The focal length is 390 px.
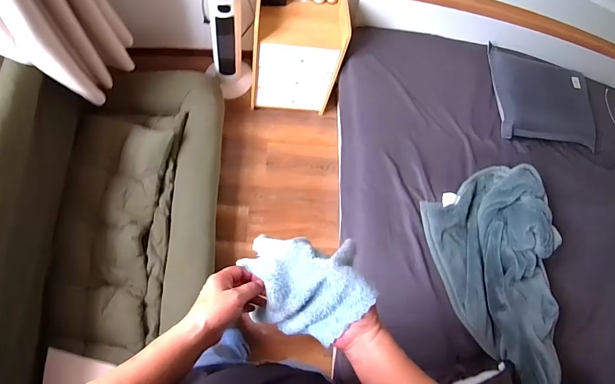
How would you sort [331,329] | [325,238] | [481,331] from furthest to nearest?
[325,238]
[481,331]
[331,329]

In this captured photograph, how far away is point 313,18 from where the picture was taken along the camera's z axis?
1317 mm

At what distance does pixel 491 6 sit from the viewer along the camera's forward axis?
1.292m

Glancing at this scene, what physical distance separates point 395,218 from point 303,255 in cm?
76.1

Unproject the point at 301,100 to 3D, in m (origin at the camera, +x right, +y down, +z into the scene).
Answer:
(-0.022, -0.390, 1.609)

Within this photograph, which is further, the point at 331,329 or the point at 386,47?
the point at 386,47

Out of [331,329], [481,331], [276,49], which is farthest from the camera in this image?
[276,49]

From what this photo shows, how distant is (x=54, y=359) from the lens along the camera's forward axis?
1094 mm

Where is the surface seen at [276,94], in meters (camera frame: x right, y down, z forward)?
(-0.125, -0.409, 1.576)

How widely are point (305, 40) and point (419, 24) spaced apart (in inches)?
18.41

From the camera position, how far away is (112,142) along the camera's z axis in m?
1.333

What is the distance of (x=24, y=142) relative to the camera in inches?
38.48

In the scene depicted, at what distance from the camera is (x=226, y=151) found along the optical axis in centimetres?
165.9

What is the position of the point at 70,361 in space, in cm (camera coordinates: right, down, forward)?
(-83.5, 65.8, 111.8)

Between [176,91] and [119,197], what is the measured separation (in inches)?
19.75

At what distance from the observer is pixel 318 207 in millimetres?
1605

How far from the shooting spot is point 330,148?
171.4 centimetres

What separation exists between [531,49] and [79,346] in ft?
7.585

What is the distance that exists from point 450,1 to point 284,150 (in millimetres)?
952

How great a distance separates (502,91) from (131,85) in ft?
5.056

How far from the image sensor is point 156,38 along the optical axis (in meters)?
1.409

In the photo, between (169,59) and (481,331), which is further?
(169,59)
